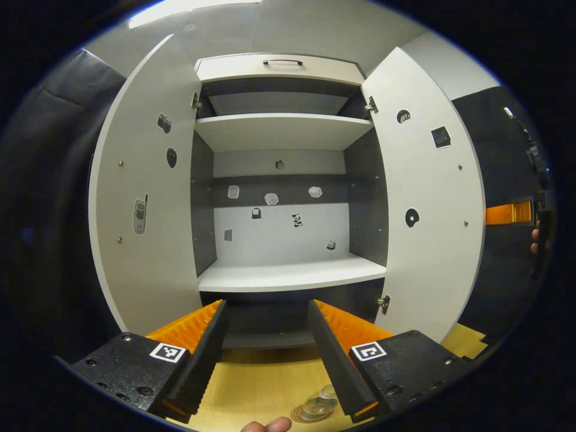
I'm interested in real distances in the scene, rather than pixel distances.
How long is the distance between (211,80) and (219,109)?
20.3 cm

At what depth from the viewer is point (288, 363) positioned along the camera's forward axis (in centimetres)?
41.2

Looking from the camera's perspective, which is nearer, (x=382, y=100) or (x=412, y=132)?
(x=412, y=132)

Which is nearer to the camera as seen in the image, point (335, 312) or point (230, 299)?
point (335, 312)

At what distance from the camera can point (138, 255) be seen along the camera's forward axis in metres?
0.176

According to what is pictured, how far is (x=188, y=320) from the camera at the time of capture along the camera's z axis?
97mm

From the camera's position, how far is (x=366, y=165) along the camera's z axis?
0.537 m

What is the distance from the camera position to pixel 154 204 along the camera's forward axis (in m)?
0.225

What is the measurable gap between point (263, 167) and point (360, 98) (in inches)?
17.28

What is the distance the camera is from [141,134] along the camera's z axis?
0.175 m

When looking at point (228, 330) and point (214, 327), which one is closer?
point (214, 327)

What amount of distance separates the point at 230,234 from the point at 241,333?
38.1 centimetres

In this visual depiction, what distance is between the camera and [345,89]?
464 mm

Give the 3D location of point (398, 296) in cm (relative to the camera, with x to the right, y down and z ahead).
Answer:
(26.1, 20.6, 35.2)

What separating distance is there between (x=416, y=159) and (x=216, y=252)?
67.6 cm

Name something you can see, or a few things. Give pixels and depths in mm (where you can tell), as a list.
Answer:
- small clear glass bottle (321, 401)
- tall grey two-door cabinet (279, 239): 672 mm

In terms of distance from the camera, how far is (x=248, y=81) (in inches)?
16.27

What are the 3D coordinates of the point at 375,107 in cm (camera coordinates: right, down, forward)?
(24.2, -32.4, 39.6)
